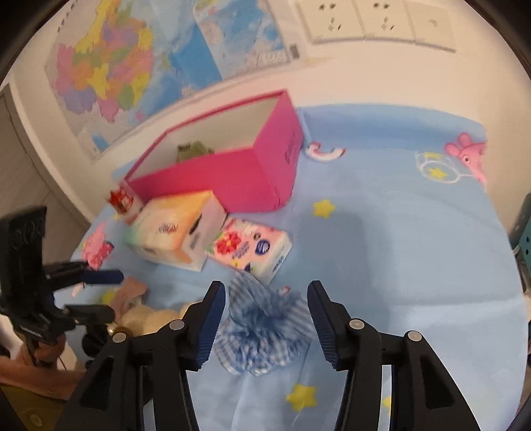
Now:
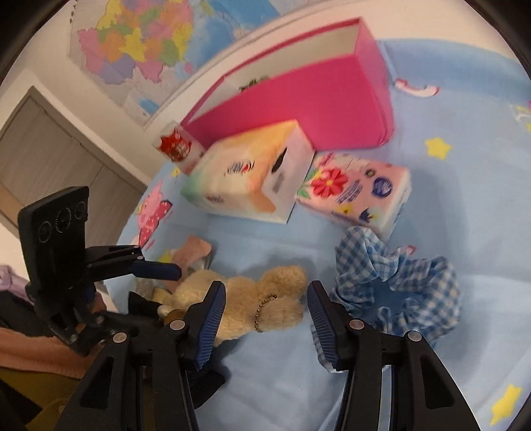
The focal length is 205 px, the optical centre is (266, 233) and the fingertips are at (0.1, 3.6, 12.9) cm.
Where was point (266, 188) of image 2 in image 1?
[185, 246]
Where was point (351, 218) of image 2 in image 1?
[239, 269]
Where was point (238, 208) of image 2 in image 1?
[165, 258]
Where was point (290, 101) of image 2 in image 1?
[209, 175]
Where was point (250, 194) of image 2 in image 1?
[173, 250]
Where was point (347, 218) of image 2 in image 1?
[237, 269]
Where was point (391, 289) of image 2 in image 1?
[265, 315]
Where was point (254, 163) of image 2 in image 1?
[177, 227]
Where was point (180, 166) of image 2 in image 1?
[123, 217]
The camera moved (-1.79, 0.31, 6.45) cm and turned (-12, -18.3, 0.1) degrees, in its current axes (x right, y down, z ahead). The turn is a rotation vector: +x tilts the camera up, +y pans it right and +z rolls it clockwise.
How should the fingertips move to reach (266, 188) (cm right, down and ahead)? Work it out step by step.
Same point in image 1: (185, 246)
Lens distortion: too large to triangulate
Depth ~ 15.1 cm
Right of the camera = (x - centre x) * depth / focal length = (266 - 266) * 15.1 / 205 = 0.0 cm
Down from the camera = (y - centre y) * depth / focal length = (188 - 233) * 15.1 / 205 = -3.3 cm
Offset = (right, down, depth) - fingertips = (0.0, -3.3, 15.1) - (0.1, 3.6, 12.9) = (-0.1, -6.9, 2.2) cm
Is that point where the fingertips would close? no
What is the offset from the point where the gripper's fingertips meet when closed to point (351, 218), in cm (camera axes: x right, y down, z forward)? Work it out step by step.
Same point in image 1: (239, 269)
Lens distortion: too large to triangulate
Depth ~ 11.8 cm
Right of the camera ~ 5.2 cm
Down from the camera ~ -0.9 cm
Offset = (right, down, depth) - fingertips = (5.2, -0.9, 11.8) - (0.1, 3.6, 12.9) = (5.1, -4.5, -1.1) cm
Is that point where the fingertips would close? no
